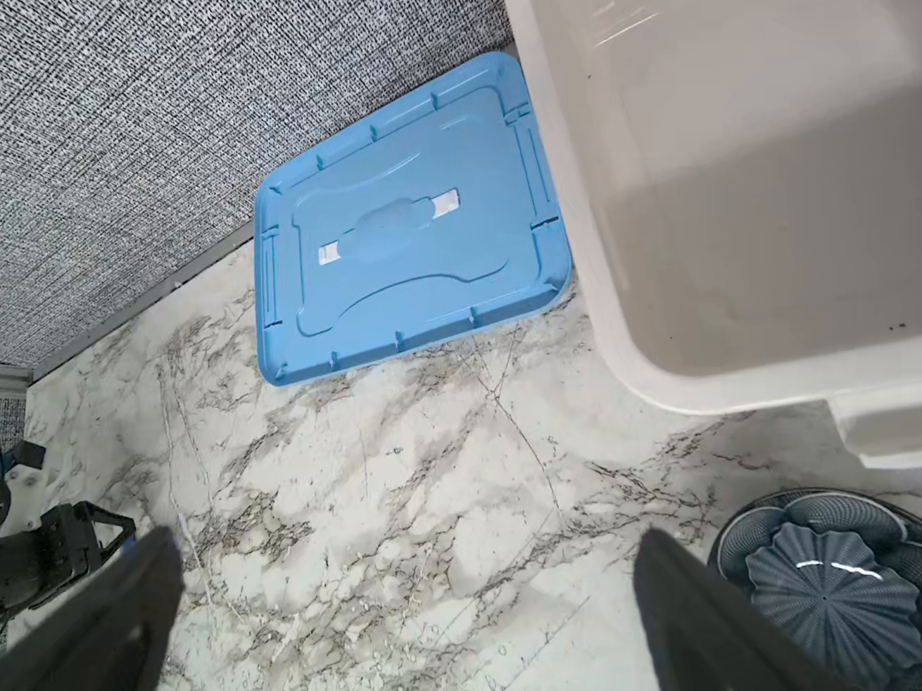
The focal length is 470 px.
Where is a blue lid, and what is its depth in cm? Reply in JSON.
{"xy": [412, 247], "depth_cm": 45.2}
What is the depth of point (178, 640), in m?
0.49
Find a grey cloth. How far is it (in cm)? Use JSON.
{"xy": [46, 68], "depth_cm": 40.8}
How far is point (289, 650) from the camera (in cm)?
42.2
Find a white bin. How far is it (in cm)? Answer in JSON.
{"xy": [816, 62], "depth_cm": 32.6}
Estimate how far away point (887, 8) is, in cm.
31.2
